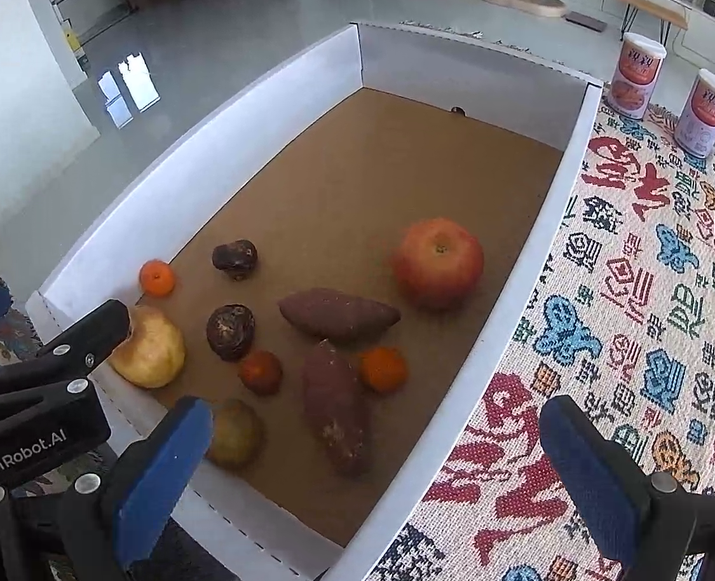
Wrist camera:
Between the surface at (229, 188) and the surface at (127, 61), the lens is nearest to the surface at (229, 188).
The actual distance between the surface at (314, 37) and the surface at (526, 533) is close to 233.8 centimeters.
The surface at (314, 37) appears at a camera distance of 187.8 centimeters.
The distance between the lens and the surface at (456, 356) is 28.7 centimeters.
